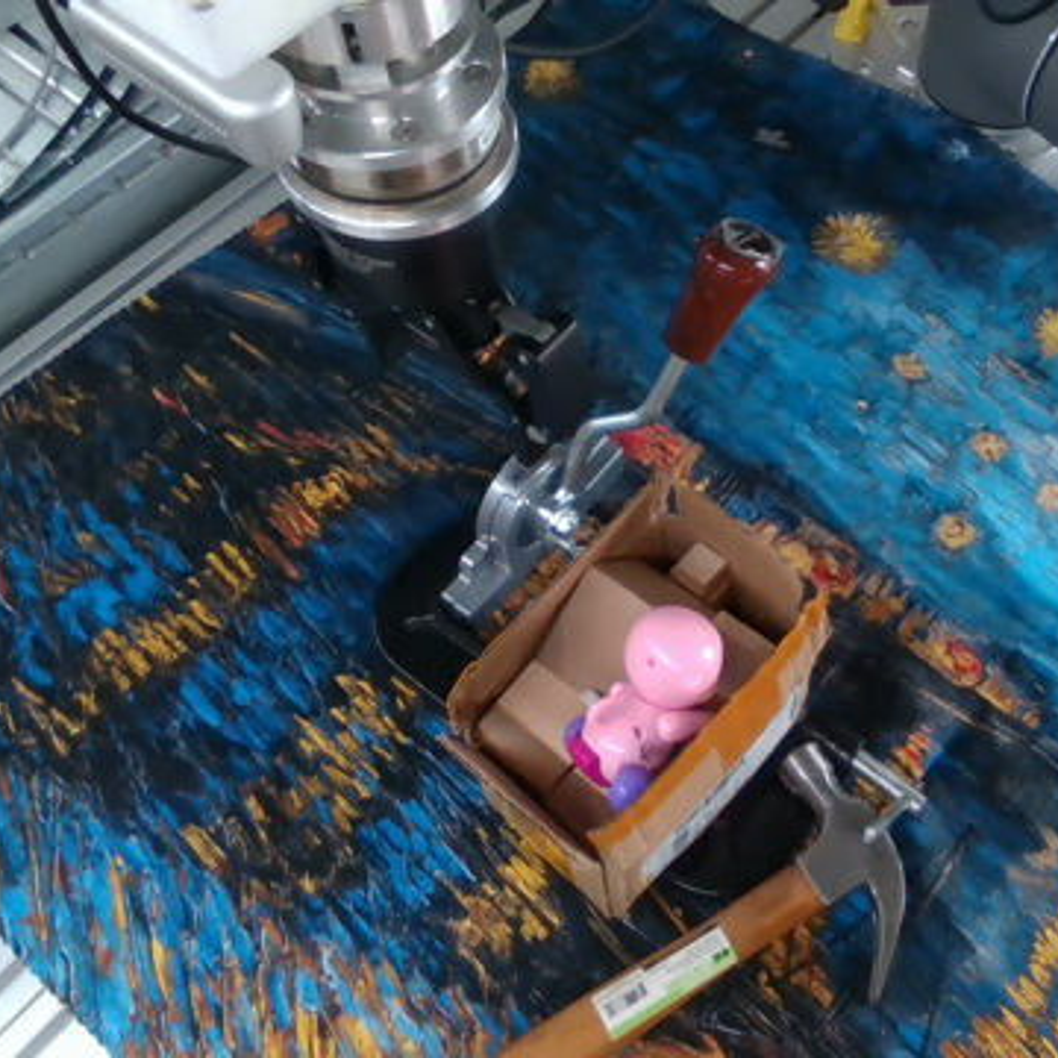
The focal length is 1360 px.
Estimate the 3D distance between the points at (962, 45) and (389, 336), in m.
0.51
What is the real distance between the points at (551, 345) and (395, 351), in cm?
14.2
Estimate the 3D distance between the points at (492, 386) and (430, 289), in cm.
6.4
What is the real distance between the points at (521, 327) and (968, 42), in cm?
53.4
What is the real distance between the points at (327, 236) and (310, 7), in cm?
12.0
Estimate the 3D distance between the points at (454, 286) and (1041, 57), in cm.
53.8
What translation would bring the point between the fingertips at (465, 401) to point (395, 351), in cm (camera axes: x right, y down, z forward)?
-3.5, -2.5, 0.6
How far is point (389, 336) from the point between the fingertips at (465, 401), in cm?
4.7
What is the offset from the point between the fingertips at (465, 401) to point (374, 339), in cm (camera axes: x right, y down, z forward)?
-4.0, -2.8, -1.3
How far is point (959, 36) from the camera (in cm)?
94.4
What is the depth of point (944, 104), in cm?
99.8
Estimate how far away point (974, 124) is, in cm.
99.6
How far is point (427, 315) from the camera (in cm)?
56.0
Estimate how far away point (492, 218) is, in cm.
52.1
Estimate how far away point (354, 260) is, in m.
0.52
